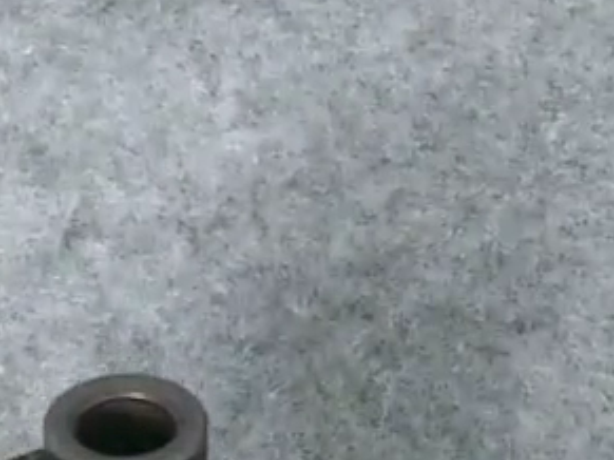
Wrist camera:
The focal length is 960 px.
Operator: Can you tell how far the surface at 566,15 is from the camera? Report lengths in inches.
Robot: Looks like 10.5 in.
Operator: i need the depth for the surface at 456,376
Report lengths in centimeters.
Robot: 22.5 cm.
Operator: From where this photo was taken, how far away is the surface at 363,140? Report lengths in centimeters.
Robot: It's 24.8 cm away.
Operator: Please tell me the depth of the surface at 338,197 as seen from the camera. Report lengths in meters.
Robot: About 0.241 m from the camera.
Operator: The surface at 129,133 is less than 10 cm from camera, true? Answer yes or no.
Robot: no
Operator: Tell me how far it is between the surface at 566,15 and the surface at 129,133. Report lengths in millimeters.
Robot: I get 116 mm.
